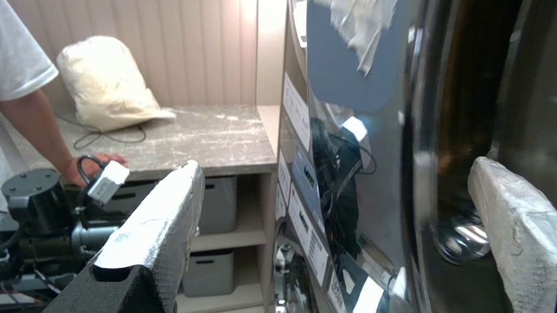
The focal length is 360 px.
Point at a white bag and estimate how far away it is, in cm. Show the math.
Pixel: (104, 82)
Edges: (95, 36), (129, 125)
Size in the image = √((129 − 95)² + (125 − 36)²) = 95 px
Actual size ≈ 33.8 cm
Distance from the camera = focal length × actual size ÷ size in the image = 360 × 33.8 ÷ 95 = 128.1 cm
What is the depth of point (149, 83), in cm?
151.7
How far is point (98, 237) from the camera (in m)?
0.46
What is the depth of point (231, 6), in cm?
144.9
